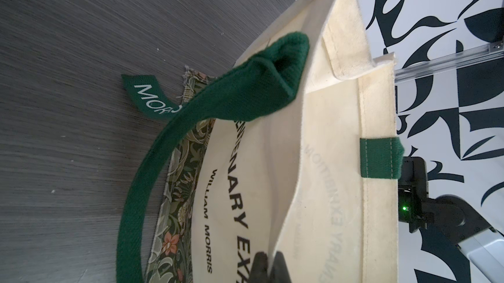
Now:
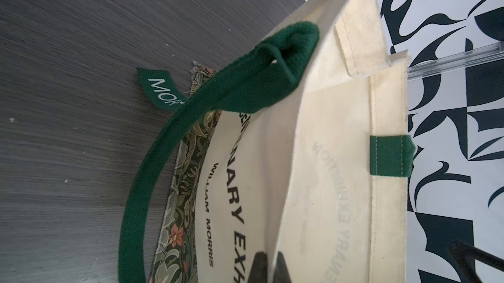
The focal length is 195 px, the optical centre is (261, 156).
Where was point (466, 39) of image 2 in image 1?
[457, 41]
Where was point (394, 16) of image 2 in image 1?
[387, 19]
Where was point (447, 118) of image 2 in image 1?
[440, 118]
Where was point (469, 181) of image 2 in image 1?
[462, 180]
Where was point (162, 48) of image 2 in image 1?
[153, 53]
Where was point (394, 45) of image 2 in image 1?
[387, 47]
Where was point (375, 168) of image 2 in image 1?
[366, 170]
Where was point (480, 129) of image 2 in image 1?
[471, 129]
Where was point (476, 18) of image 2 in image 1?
[466, 20]
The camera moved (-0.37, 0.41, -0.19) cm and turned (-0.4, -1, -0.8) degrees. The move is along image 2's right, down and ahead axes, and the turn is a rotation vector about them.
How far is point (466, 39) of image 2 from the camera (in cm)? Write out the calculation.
In image 1: (457, 41)
Lens distortion: small, but non-square pixels can throw off triangulation
Depth by eye: about 61.4 cm
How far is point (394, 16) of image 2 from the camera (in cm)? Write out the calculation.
In image 1: (387, 19)
Lens distortion: small, but non-square pixels can throw off triangulation
Depth by eye: about 58.9 cm
